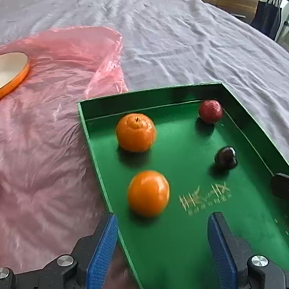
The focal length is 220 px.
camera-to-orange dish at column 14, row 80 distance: 31.9 cm.
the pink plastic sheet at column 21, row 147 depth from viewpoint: 24.5 cm.
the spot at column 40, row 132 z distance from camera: 26.2 cm.
